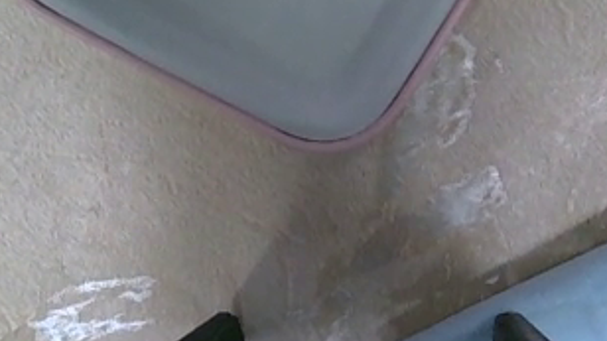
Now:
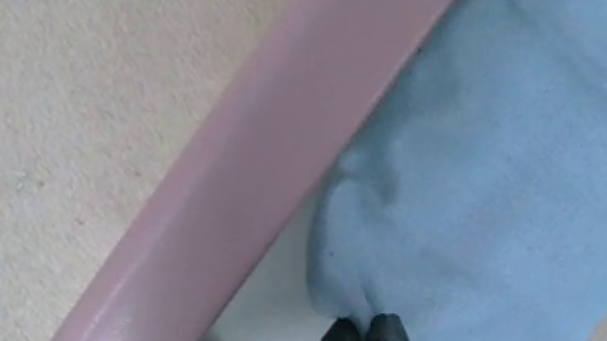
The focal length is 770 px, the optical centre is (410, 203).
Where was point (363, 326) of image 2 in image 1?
on the gripper
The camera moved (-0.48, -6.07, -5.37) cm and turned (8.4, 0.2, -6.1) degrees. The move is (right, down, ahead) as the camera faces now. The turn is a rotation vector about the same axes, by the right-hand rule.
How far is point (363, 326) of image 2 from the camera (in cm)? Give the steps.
Same point in image 1: it moves with the camera, so can't triangulate
Depth by eye ~ 15.3 cm
